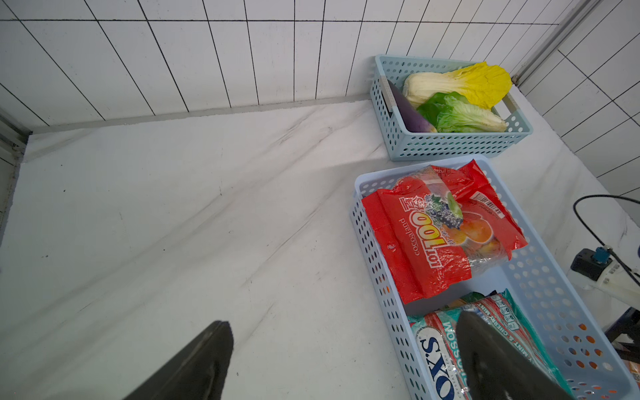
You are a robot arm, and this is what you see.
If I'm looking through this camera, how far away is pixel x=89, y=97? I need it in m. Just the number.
0.357
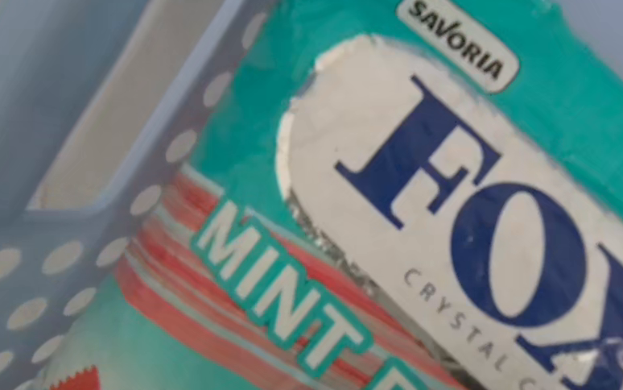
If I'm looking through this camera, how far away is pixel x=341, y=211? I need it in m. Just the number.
0.085
